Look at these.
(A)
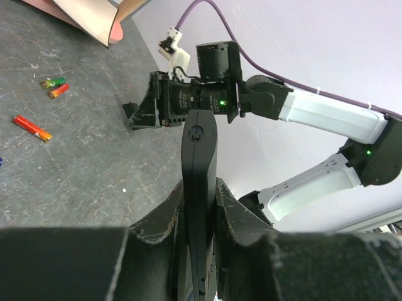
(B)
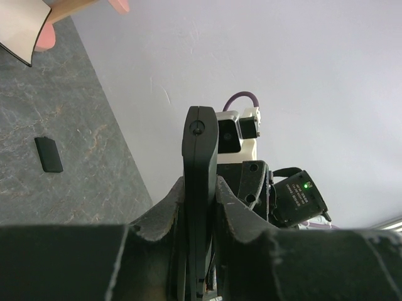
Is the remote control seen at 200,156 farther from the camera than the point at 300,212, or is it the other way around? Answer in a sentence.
Of the remote control seen at 200,156 and the point at 300,212, the one farther from the camera is the point at 300,212.
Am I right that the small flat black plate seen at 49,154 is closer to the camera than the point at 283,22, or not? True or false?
true
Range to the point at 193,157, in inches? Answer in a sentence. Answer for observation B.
Relative to the camera, the point at 193,157 sits at a depth of 3.3 inches.
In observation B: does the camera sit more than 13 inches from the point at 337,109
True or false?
true
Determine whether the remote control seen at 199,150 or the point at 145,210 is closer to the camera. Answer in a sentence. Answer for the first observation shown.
Out of the remote control seen at 199,150 and the point at 145,210, closest to the camera is the remote control seen at 199,150.
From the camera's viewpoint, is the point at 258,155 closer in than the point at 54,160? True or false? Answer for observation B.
false
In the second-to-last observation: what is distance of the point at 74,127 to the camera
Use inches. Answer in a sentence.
The point at 74,127 sits 14.5 inches from the camera.
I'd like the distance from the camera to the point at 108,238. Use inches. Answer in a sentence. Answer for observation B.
The point at 108,238 has a depth from the camera of 1.3 inches.
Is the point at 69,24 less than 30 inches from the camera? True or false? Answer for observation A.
true
